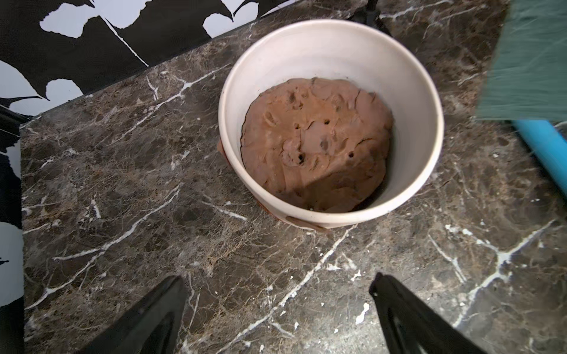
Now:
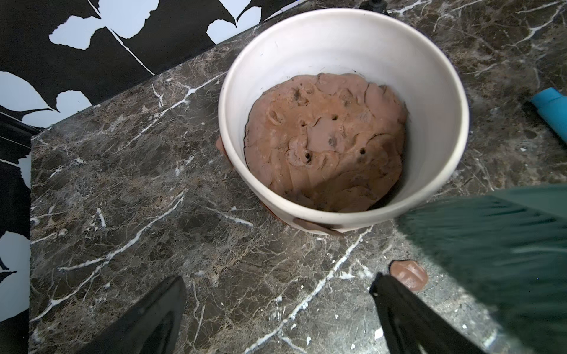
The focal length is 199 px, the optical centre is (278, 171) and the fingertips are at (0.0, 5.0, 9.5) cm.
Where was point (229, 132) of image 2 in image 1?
[228, 133]
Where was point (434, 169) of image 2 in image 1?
[413, 173]
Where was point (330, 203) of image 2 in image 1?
[320, 201]
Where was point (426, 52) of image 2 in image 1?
[410, 66]
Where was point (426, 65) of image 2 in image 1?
[410, 77]
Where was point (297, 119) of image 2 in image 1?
[292, 121]
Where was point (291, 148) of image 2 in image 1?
[285, 149]
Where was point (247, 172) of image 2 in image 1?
[243, 171]
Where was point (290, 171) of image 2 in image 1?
[283, 171]
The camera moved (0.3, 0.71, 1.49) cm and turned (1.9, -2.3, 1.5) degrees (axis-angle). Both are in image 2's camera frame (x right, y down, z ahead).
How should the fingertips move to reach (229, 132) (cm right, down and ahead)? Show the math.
Match in image 1: (228, 133)
Lens distortion: small
Without the rotation = (228, 133) rotated by (-1.9, 2.3, -1.5) degrees = (236, 141)
Disparity in y = 141 - 132 = 9 px, too small to triangulate
Depth ≈ 16.9 cm
Right of the camera ≈ -4.2 cm
Down from the camera ≈ -3.1 cm
Offset = (right, down, depth) - fingertips = (-4.2, -3.1, 16.9) - (0.0, 5.0, 9.5) = (-4.2, -8.1, 7.4) cm
If I closed now, would that point be between the fingertips? no
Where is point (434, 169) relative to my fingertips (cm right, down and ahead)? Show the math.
Match in image 1: (413, 173)
Lens distortion: small
Without the rotation = (413, 173) rotated by (-1.9, 2.3, -1.5) degrees = (425, 176)
Disparity in x = 425 - 434 = -9 px, too small to triangulate
Depth ≈ 15.1 cm
Right of the camera = (x - centre x) * depth / focal length = (434 - 278) * 15.1 / 199 = 11.8 cm
Down from the camera = (y - centre y) * depth / focal length = (169 - 171) * 15.1 / 199 = -0.2 cm
Offset = (right, down, depth) - fingertips = (11.8, -0.2, 15.1) - (0.0, 5.0, 9.5) = (11.8, -5.2, 5.6) cm
If I closed now, would that point be between the fingertips? no
